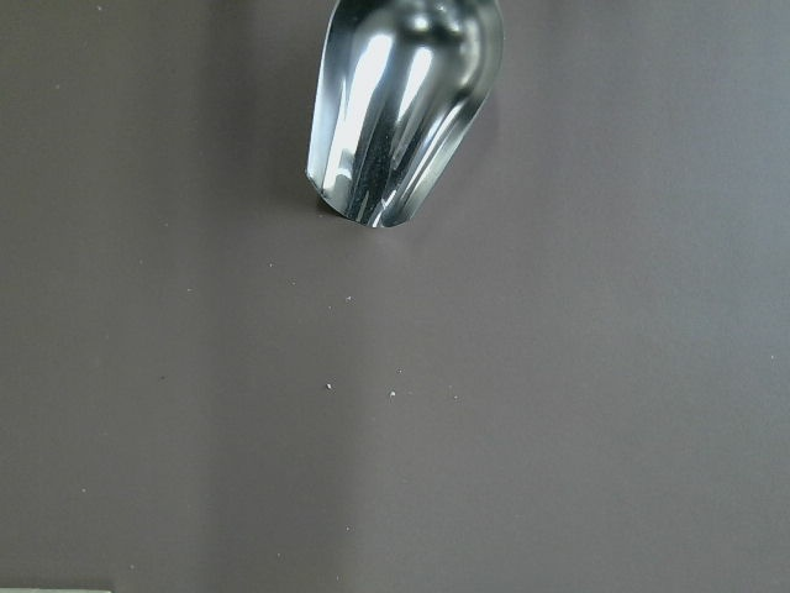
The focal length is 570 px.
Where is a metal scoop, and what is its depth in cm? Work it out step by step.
Location: (410, 67)
Edges: (317, 96), (473, 119)
Span in the image = sqrt((473 - 317)**2 + (119 - 96)**2) = 158 px
Physical span ~ 8.8 cm
Distance from the camera = focal length * physical span / span in the image = 570 * 8.8 / 158 = 31.7 cm
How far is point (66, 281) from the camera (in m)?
0.365
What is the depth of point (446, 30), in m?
0.319
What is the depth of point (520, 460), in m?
0.341
